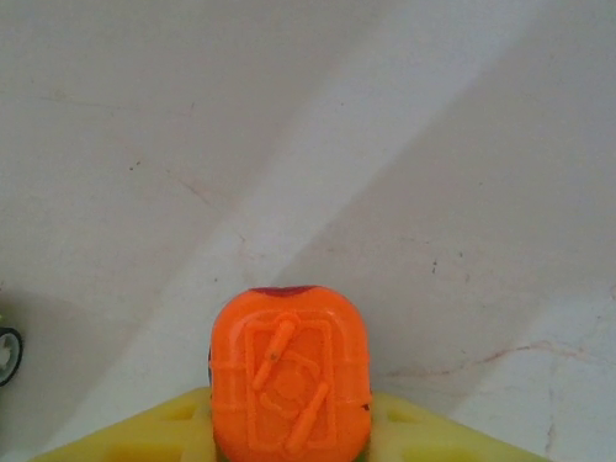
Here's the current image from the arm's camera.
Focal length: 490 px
In the depth comparison of the spot at [59, 461] and the spot at [323, 179], the closer one is the spot at [59, 461].
Measured from the camera, the spot at [466, 137] is 0.120 m away.
The estimated depth of the spot at [493, 14] from the camera is 0.128 m.
The distance of the spot at [556, 145] from the spot at [323, 179] is about 0.057 m.
